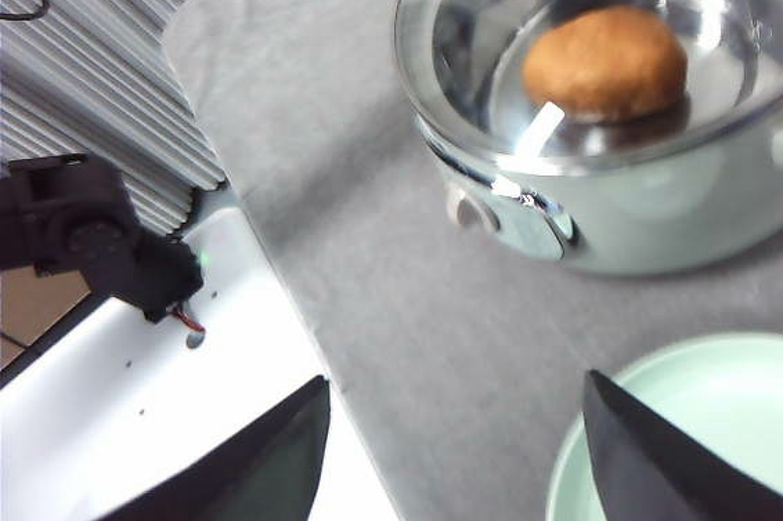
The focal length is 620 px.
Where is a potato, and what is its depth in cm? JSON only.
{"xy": [606, 61], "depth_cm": 33.9}
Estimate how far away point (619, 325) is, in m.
0.377
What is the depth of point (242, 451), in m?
0.090
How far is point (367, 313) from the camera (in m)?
0.455
